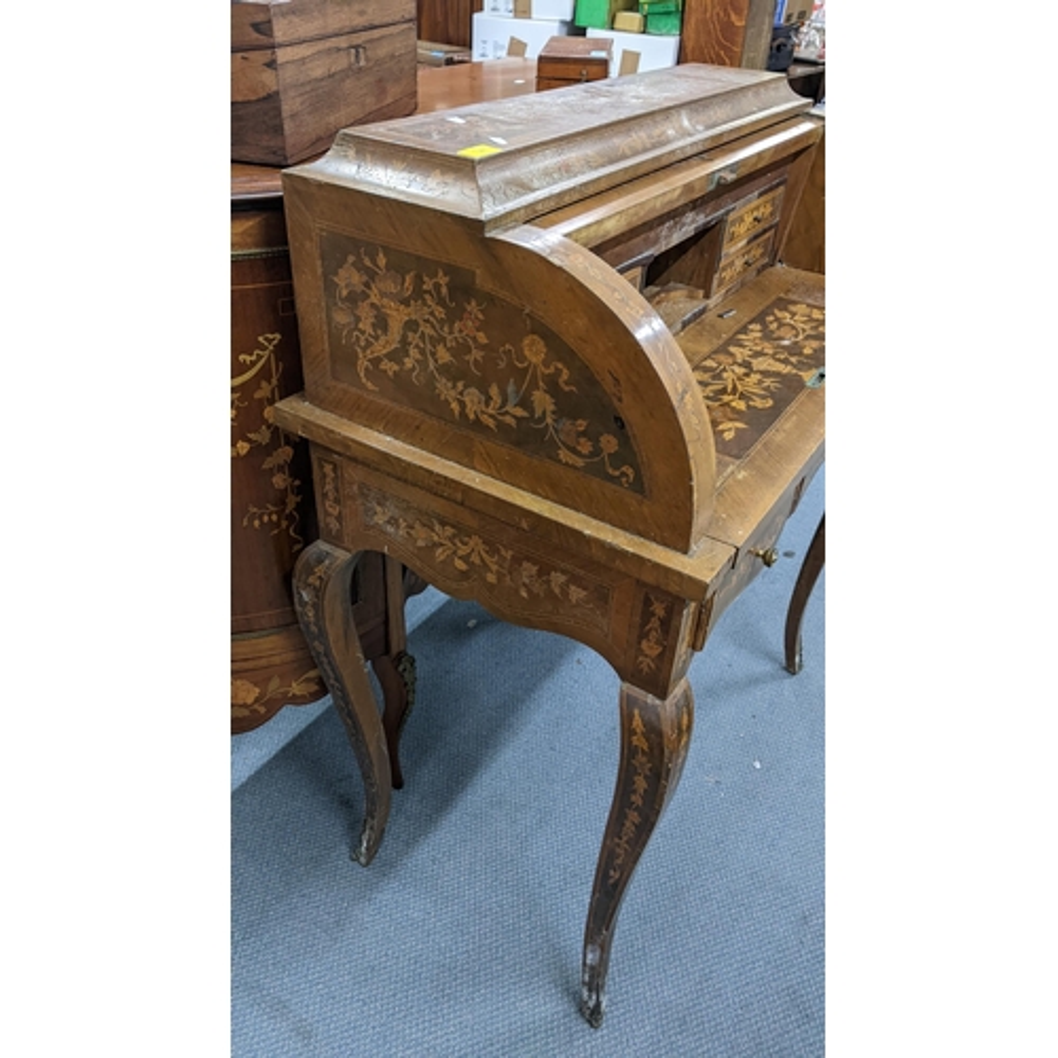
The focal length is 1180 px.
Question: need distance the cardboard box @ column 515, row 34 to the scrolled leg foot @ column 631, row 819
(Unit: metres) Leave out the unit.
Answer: 2.337

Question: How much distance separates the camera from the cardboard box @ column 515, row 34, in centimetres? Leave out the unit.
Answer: 332.3

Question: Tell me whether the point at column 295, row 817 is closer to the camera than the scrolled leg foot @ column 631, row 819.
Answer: No

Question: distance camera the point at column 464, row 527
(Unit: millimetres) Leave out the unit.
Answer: 1835

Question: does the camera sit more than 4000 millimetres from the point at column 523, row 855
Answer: No

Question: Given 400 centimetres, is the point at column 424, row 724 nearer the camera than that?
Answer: Yes

